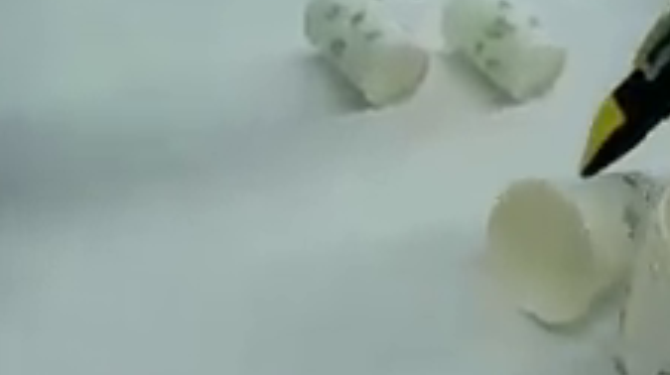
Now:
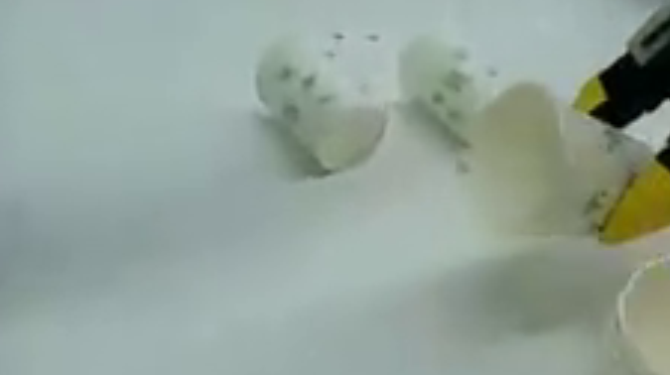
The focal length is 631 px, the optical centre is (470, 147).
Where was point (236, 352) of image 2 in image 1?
[271, 268]
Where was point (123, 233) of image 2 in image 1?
[163, 155]
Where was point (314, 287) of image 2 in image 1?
[351, 212]
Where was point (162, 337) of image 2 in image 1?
[197, 251]
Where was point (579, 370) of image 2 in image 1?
[611, 301]
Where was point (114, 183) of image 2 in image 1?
[155, 110]
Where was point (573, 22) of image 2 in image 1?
out of view
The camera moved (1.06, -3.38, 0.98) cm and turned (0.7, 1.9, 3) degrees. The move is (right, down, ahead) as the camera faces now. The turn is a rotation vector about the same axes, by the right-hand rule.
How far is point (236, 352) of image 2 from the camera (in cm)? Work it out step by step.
In image 1: (271, 268)
Lens distortion: too large to triangulate
Depth ≈ 30.1 cm
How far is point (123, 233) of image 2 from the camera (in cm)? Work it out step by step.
In image 1: (163, 155)
Lens distortion: too large to triangulate
Depth ≈ 35.0 cm
